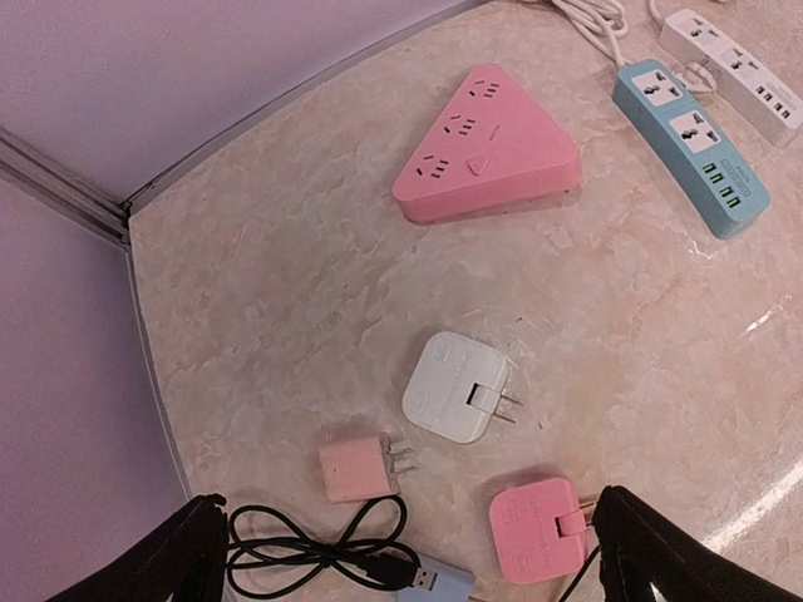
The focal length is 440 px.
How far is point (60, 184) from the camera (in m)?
0.357
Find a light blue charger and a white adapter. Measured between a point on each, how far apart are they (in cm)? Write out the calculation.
Light blue charger: pixel (729, 195), depth: about 25.1 cm
White adapter: pixel (453, 394), depth: about 27.7 cm
Difference across the image: about 24.3 cm
Depth difference = 27.7 - 25.1 = 2.6 cm
Straight-line distance = sqrt(difference across the image^2 + depth difference^2) = sqrt(24.3^2 + 2.6^2) = 24.4 cm
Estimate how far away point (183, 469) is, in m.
0.325
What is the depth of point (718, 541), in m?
0.216
